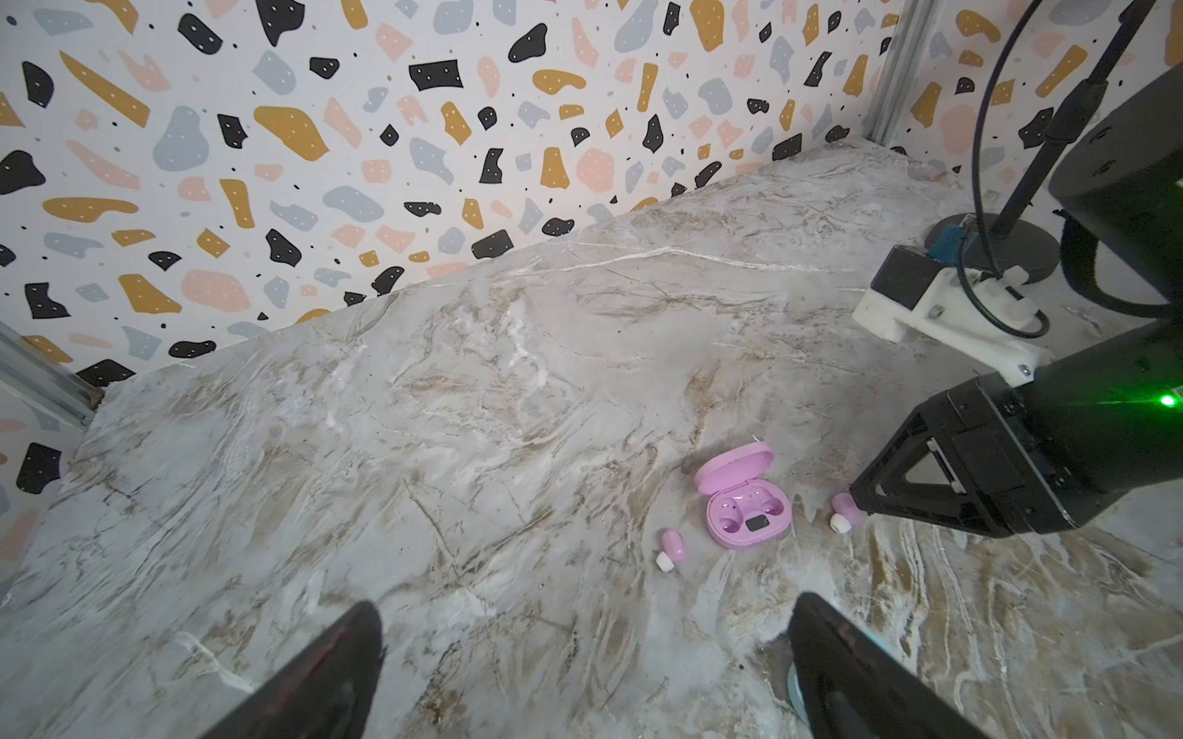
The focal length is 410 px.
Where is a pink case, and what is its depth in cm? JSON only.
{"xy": [749, 512], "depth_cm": 29.1}
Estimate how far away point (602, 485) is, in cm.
33.8
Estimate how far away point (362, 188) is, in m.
0.489
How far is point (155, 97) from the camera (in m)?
0.380
